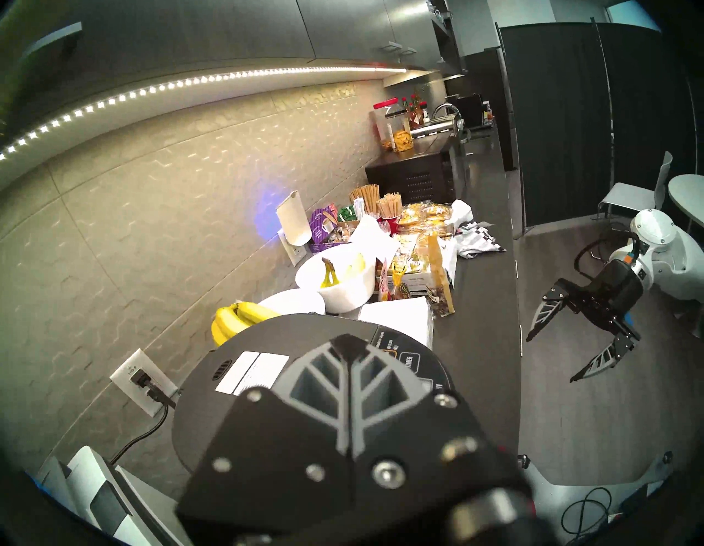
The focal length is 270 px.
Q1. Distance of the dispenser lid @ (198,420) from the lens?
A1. The dispenser lid @ (198,420) is at a depth of 0.233 meters.

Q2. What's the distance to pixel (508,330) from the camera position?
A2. From the viewpoint of this photo, pixel (508,330) is 0.600 meters away.

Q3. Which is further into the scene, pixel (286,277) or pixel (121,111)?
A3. Of the two, pixel (286,277) and pixel (121,111), the farther is pixel (286,277).

